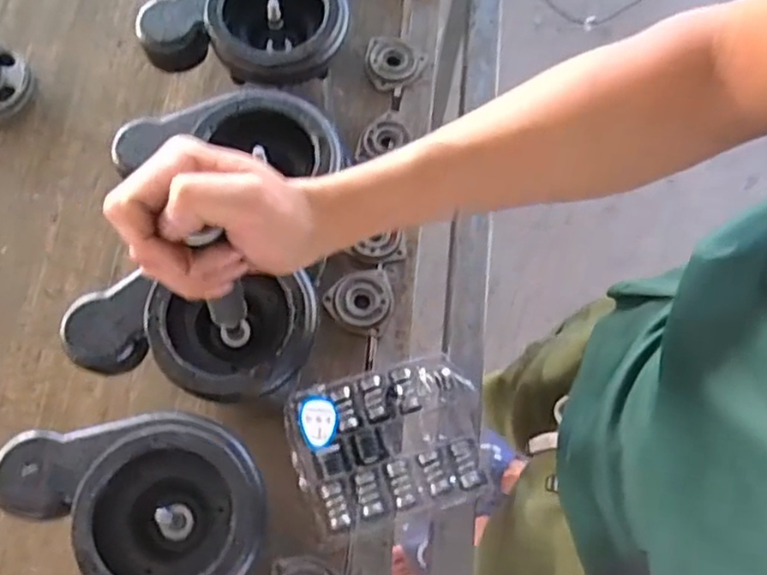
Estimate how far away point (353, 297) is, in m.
0.652
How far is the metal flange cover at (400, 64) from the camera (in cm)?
75.8
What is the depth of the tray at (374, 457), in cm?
61.3
